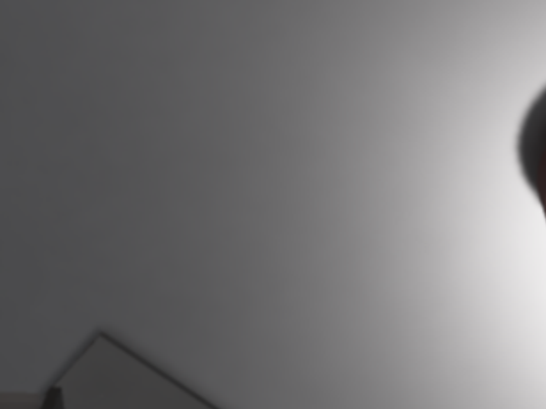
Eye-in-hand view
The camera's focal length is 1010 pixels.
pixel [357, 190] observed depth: 332 mm.
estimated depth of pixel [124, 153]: 333 mm.
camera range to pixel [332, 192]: 333 mm.
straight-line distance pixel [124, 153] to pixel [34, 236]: 46 mm.
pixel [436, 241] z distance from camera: 339 mm.
